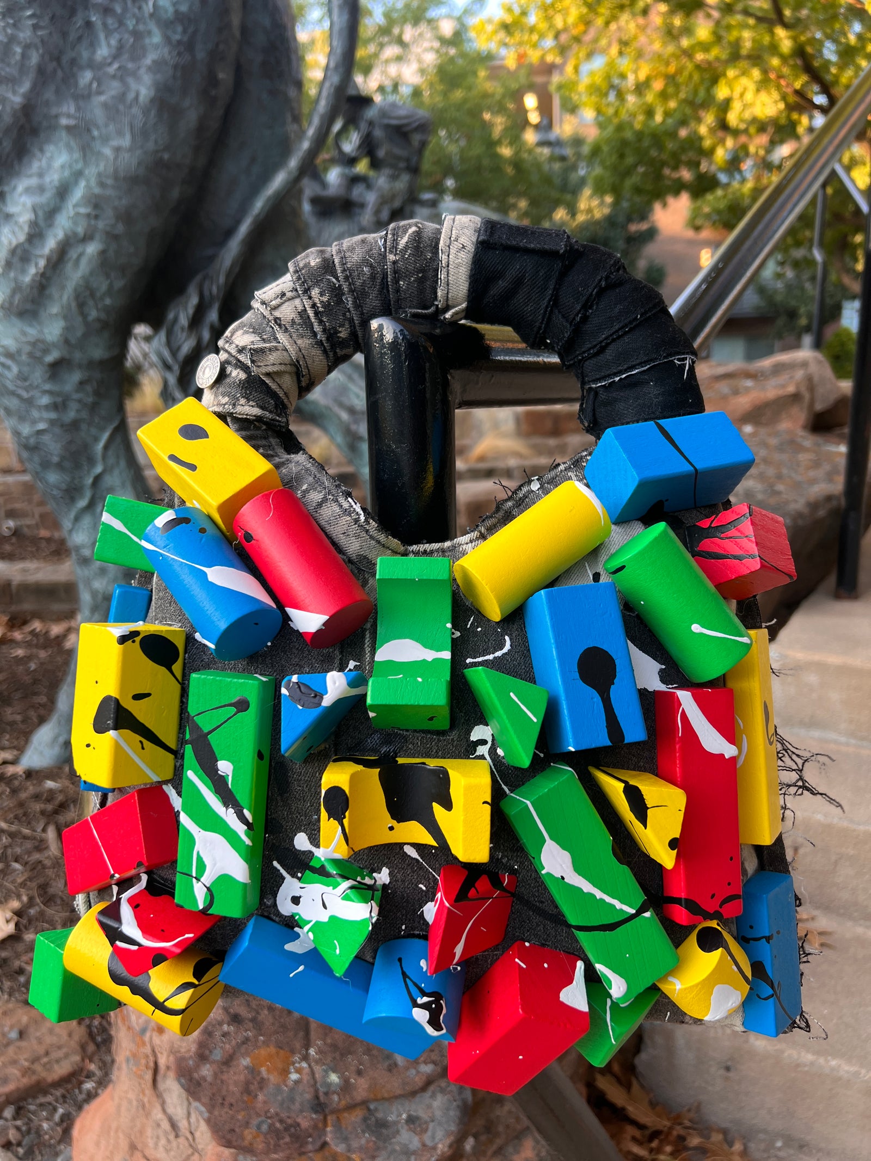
**Please work out how wide the wooden block seen at (224, 793) is. Answer in cm. Just the number.**
2.3

**What is the real-world size of the wooden block seen at (224, 793) at its longest? Answer in cm. Just the number.**
6.8

**Need to know how long the green wooden block seen at (589, 882) is before moving on. Answer in cm. Just the number.**
6.7

**Estimate the physical length of the blue wooden block seen at (309, 982) from the picture. Answer in cm. Just the number.**
6.4

**Please give distance of the wooden block seen at (224, 793) from the yellow wooden block seen at (756, 743). Answer in cm. Just the number.**
15.6

**Where along the depth axis is the yellow wooden block seen at (756, 743), counting from the camera? Answer in cm. Just the number.**
31.0

**How long does the red wooden block seen at (706, 801) measure from end to end? Answer in cm. Just the number.**
6.5

